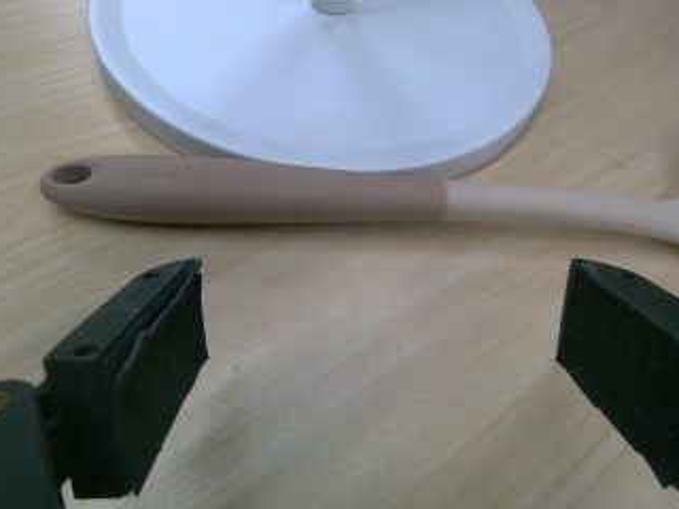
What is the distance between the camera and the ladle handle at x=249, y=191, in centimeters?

Somewhere near 14.9 centimeters.

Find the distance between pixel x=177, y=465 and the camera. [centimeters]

Estimated at 11.9 centimeters.

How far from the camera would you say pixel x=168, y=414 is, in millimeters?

Maybe 81 millimeters.

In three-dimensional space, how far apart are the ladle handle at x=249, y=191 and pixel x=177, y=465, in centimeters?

About 8.2 centimeters, straight-line.

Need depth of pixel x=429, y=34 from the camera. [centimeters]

That's 21.2 centimeters.

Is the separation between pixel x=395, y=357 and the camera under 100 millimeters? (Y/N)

N.

